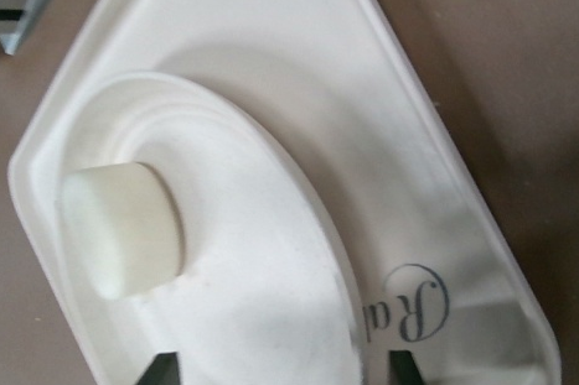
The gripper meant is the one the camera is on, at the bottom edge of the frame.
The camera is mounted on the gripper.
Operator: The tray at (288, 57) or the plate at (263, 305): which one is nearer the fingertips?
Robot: the plate
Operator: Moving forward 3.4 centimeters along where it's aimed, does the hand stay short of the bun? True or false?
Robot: true
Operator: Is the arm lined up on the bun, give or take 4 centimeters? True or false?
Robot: false
